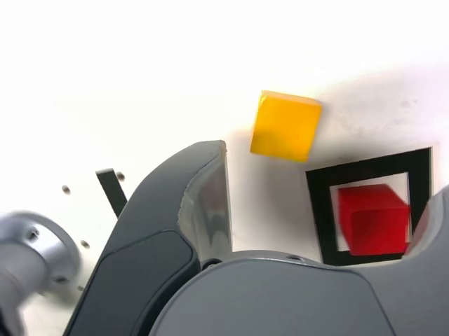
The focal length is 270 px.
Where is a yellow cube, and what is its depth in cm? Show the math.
Position in the image: (287, 118)
Endpoints: (256, 121), (314, 131)
Apparent size = √((314 − 256)² + (131 − 121)²) = 59 px
True size ≈ 4.0 cm
Depth = focal length × true size ÷ apparent size = 270 × 4.0 ÷ 59 = 18.3 cm
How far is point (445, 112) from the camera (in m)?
0.203
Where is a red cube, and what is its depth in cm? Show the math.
Position in the image: (373, 213)
Endpoints: (372, 185), (377, 254)
Apparent size = √((377 − 372)² + (254 − 185)²) = 69 px
True size ≈ 5.6 cm
Depth = focal length × true size ÷ apparent size = 270 × 5.6 ÷ 69 = 21.9 cm
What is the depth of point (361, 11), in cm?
18.6
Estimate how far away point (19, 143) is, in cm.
26.3
